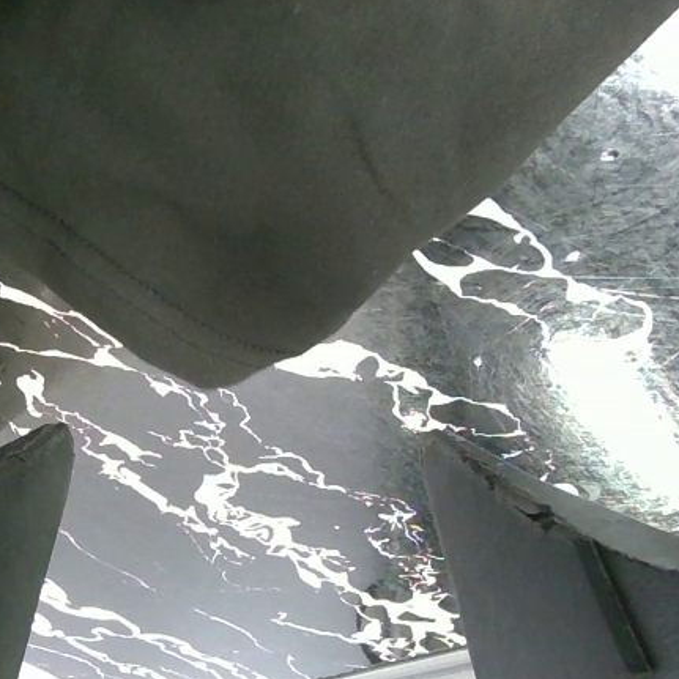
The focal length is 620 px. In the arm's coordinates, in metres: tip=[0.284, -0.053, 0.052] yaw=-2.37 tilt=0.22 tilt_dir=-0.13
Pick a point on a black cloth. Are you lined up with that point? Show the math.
Black cloth: pixel (211, 158)
Spot straight below the gripper: (260, 376)
Offset right in the picture ≈ -0.011 m
Offset up in the picture ≈ 0.062 m
Picture right, in the arm's axes = (cos(yaw), sin(yaw)) = (cos(-2.37), sin(-2.37)) = (-0.717, -0.697)
Picture up, in the arm's axes = (-sin(yaw), cos(yaw)) = (0.697, -0.717)
Move = offset right * picture right + offset up * picture up = -0.011 * (-0.717, -0.697) + 0.062 * (0.697, -0.717) = (0.051, -0.037) m
Goal = tip + move = (0.284, -0.053) + (0.051, -0.037) = (0.335, -0.090) m
Length of the move = sqrt(0.051^2 + (-0.037)^2) = 0.063 m
Lined up (within 0.02 m)? 0.063 >= 0.02, so no
